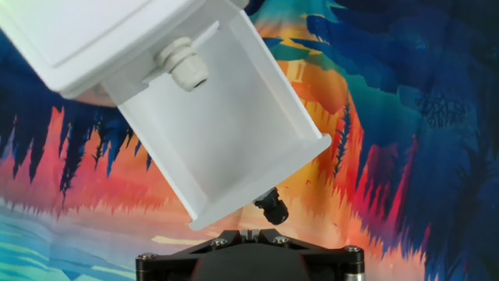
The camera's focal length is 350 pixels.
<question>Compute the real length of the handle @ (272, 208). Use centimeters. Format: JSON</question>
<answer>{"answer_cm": 3.7}</answer>
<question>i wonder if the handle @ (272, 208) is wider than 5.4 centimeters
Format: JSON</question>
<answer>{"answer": false}</answer>
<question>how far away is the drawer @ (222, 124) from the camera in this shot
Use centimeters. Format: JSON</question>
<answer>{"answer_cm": 43.2}</answer>
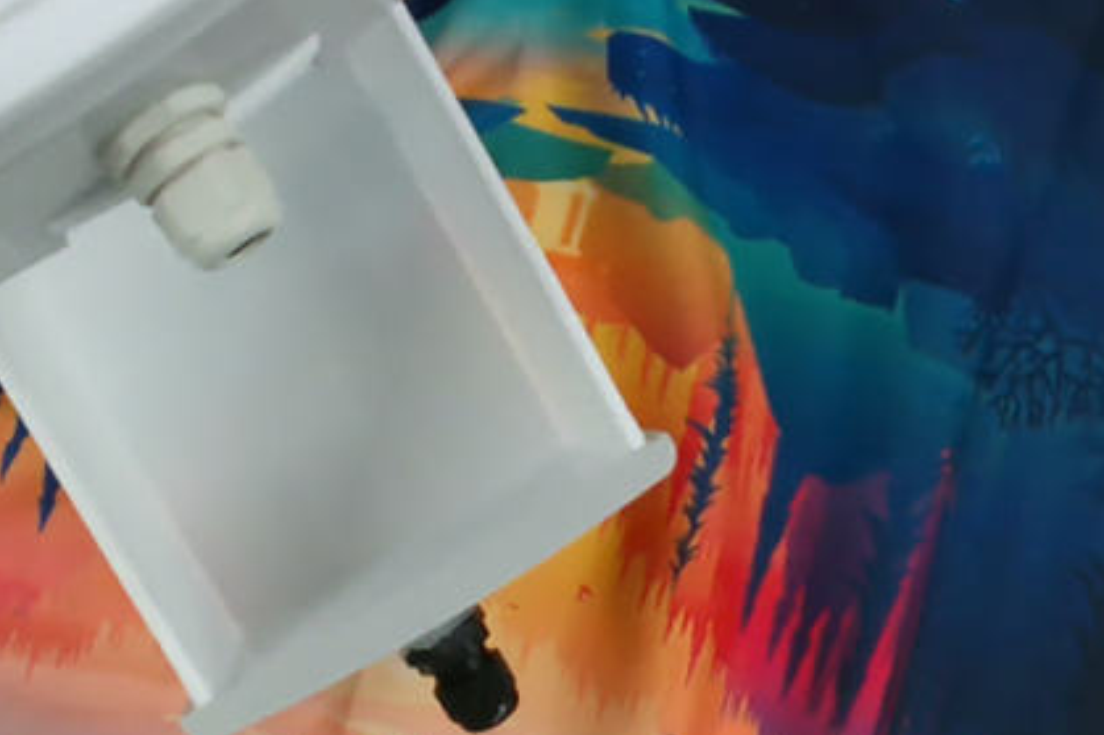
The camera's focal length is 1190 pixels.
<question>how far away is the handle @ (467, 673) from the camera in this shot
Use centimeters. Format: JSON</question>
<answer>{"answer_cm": 36.7}</answer>
